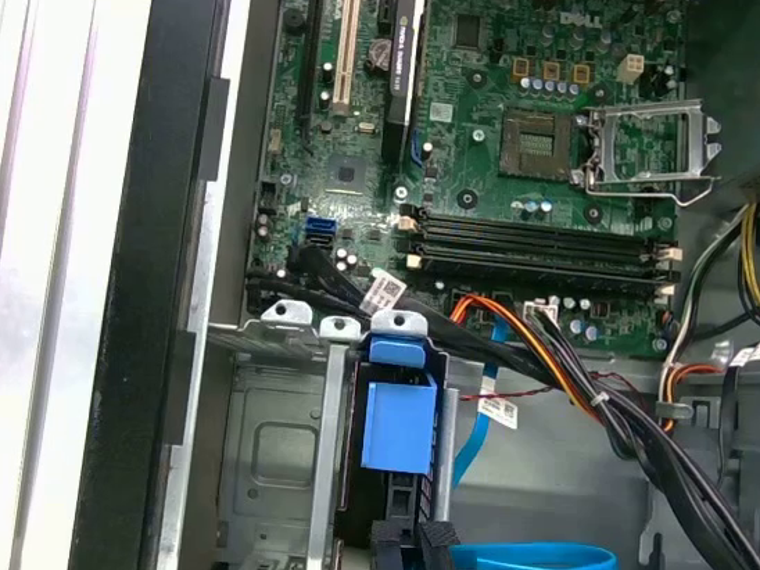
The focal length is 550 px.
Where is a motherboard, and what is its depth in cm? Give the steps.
Pixel: (462, 144)
Edges: (266, 128), (675, 178)
Size in the image = sqrt((675 - 266)**2 + (178 - 128)**2) = 412 px
Actual size ~ 23.2 cm
Depth = focal length * actual size / size in the image = 550 * 23.2 / 412 = 31.0 cm
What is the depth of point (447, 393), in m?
0.177
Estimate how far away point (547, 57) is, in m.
0.330
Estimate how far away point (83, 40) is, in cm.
34.0
